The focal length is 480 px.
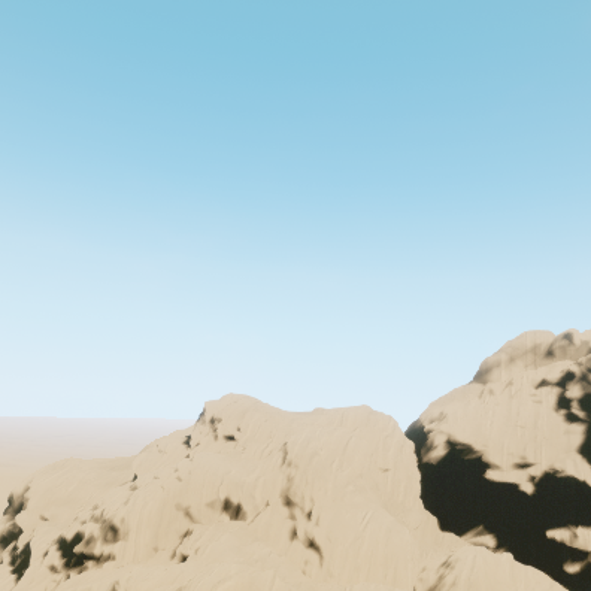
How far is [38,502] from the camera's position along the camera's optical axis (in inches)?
2583

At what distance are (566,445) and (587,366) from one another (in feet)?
34.5

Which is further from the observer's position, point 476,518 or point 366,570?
point 476,518

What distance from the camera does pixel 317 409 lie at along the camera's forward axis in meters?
73.7

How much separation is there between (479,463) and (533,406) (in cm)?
1035

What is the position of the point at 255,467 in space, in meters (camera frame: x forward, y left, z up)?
(52.34, 4.49, -19.74)

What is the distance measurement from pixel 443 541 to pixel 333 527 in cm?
1907

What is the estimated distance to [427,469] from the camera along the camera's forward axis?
61.6 meters

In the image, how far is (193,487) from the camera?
4847cm

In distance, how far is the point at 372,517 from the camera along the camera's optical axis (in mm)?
47118

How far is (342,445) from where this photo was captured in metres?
57.8

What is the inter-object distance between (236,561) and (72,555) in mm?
22909

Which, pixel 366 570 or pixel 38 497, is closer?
pixel 366 570

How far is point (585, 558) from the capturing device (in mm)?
47650

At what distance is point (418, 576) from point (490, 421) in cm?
2162

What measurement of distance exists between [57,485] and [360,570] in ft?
160

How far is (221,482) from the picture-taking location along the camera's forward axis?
1922 inches

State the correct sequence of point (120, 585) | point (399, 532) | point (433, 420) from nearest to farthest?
point (120, 585) < point (399, 532) < point (433, 420)

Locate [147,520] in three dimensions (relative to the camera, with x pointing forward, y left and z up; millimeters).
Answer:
(46803, 15087, -23137)

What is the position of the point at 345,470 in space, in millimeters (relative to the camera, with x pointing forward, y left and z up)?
(53784, -5645, -20534)

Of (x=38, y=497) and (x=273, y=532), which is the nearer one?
(x=273, y=532)

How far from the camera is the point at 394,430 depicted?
210ft

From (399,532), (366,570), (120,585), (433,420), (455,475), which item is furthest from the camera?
(433,420)
